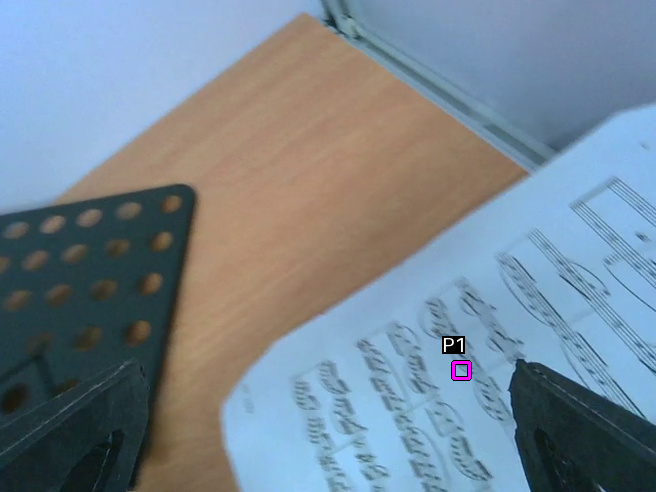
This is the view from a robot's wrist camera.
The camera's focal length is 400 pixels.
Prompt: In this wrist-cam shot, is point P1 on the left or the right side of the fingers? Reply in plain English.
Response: The side of the gripper that point P1 is on is the right.

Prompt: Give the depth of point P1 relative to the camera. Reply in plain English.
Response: The depth of point P1 is 20.3 cm.

